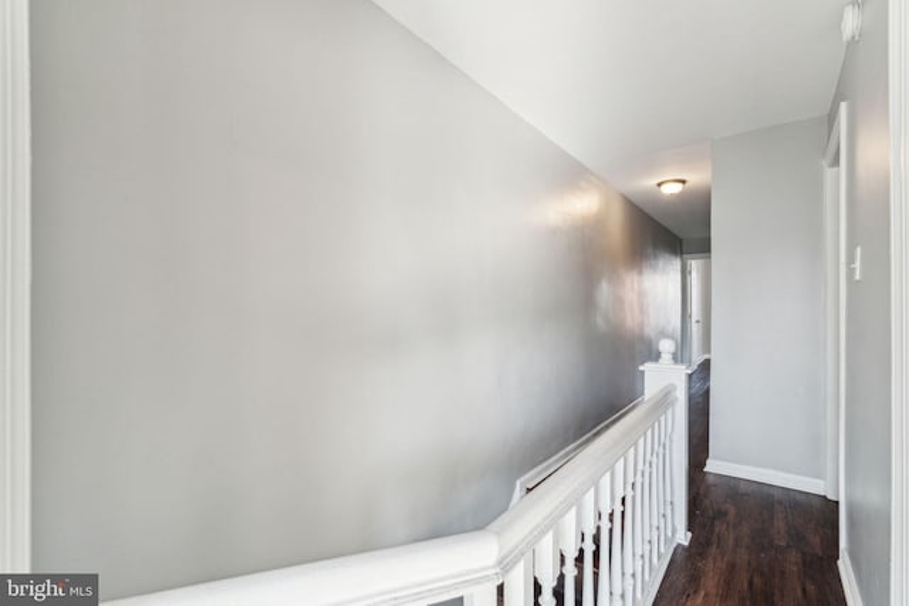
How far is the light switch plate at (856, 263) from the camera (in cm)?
160.4
